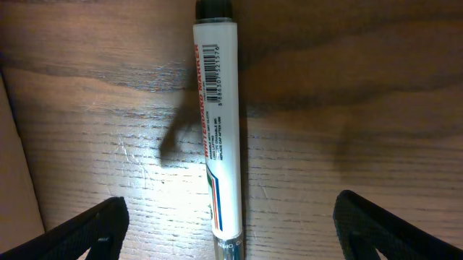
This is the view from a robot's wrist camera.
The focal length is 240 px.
[INFO] the whiteboard marker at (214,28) along-axis offset from the gripper tips (m): 0.014
[INFO] side shift to align with the whiteboard marker (m; positive means right): -0.005
[INFO] EE-frame vertical error the whiteboard marker (m; count down as positive): -0.069
